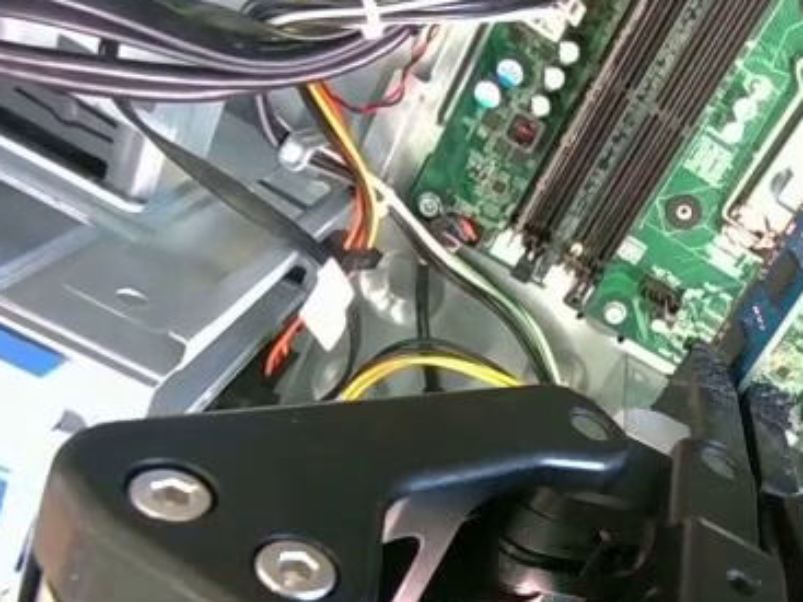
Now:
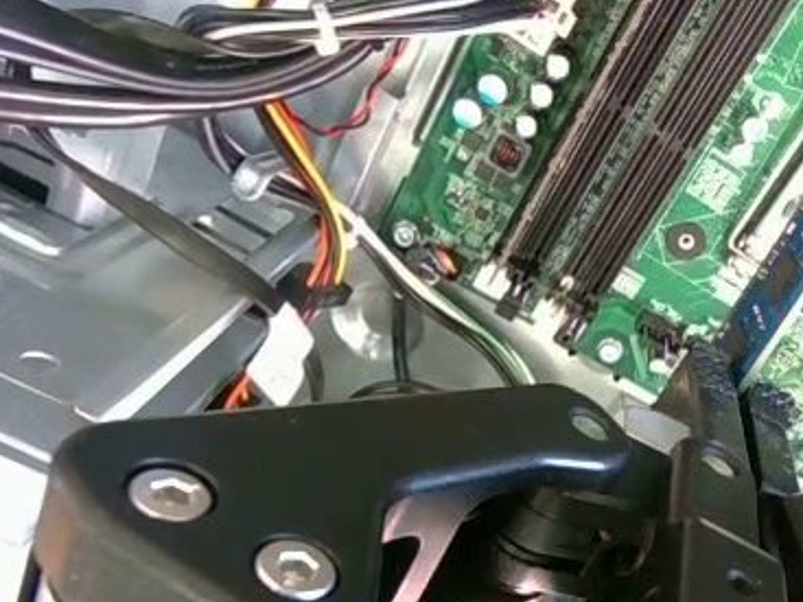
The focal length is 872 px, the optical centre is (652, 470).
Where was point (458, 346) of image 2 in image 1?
[476, 310]
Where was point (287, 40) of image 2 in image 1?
[337, 25]
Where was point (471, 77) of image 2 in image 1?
[491, 62]
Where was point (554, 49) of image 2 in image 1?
[566, 36]
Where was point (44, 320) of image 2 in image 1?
[128, 267]
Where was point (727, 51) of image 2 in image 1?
[720, 38]
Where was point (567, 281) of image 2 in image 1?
[576, 247]
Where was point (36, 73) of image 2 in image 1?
[122, 51]
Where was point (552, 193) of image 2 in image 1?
[563, 167]
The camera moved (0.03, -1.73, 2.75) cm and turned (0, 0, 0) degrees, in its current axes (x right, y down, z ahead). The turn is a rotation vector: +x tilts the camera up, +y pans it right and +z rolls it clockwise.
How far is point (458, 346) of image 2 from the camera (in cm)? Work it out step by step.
Match in image 1: (476, 310)
Lens distortion: small
With the camera's turn undone = (476, 310) rotated by (0, 0, 0) degrees = (476, 310)
Shift in y = 310 − 346 = -36 px
Pixels from centre = 310 − 470 = -160 px
Depth = (focal length × move down − pixels from centre × move ahead) / shift = (872 × (-1.73) − (-160) × 2.75) / (-36) = (-1508.56 − (-440)) / (-36) = -1068.56 / (-36) = 29.7 cm
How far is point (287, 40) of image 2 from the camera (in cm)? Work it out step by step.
Match in image 1: (337, 25)
Lens distortion: small
With the camera's turn undone = (337, 25) rotated by (0, 0, 0) degrees = (337, 25)
Shift in x = 337 − 287 = 50 px
Pixels from centre = 337 − 652 = -315 px
Depth = (focal length × move right − pixels from centre × move ahead) / shift = (872 × 0.03 − (-315) × 2.75) / 50 = (26.16 − (-866.25)) / 50 = 892.41 / 50 = 17.8 cm
